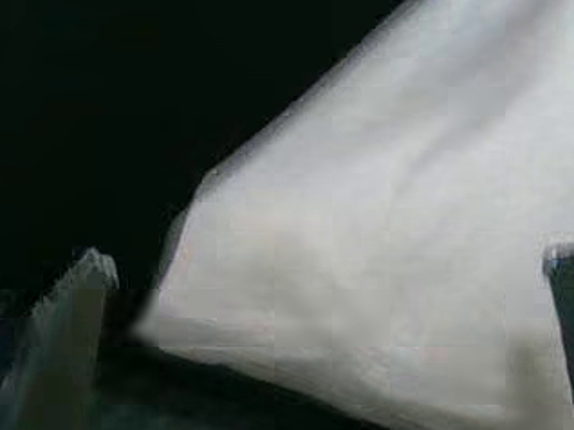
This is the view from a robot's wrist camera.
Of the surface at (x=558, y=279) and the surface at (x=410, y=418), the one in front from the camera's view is the surface at (x=558, y=279).
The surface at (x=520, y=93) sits 0.166m from the camera.
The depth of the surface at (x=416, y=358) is 0.166m.
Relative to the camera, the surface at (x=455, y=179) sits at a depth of 0.163m.
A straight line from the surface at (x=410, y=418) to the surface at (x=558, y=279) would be 0.071m long.
